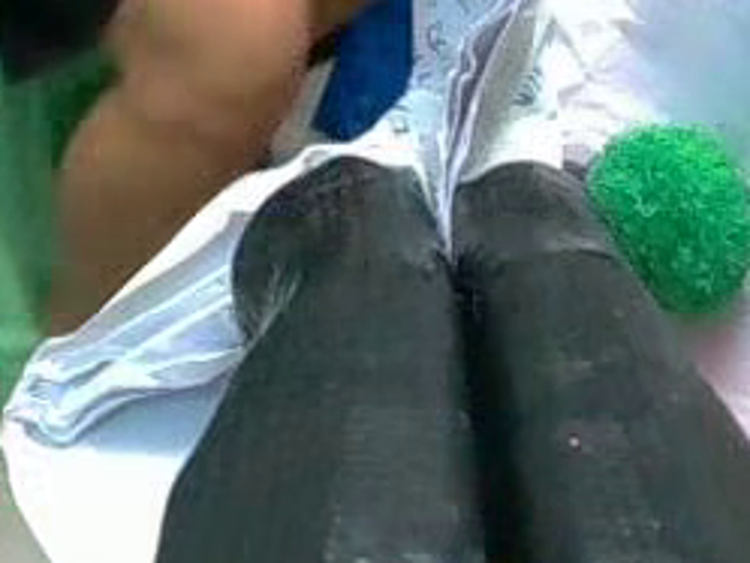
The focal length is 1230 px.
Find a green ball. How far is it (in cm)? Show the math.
Location: (664, 185)
Edges: (636, 131), (729, 302)
Size in pixels = √((729 − 636)² + (302 − 131)²) = 195 px
True size ≈ 1.8 cm
Distance from the camera = focal length × true size / size in pixels = 1230 × 1.8 / 195 = 11.4 cm
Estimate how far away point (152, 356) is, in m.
0.12
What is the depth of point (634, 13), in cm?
12.1
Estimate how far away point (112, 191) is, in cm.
82.3
